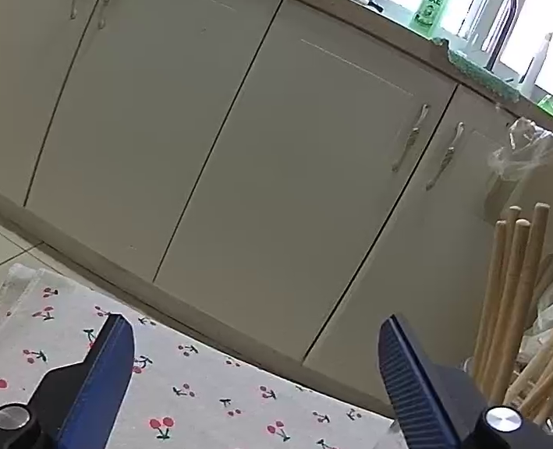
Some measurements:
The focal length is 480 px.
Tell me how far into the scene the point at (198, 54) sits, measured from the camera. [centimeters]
89.9 centimeters
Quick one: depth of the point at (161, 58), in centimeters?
91.0 centimeters
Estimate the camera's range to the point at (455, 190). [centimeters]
89.3 centimeters
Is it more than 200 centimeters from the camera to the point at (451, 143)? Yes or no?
no
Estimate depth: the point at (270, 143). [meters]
0.927 meters
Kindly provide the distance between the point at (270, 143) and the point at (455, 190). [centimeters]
37.4 centimeters
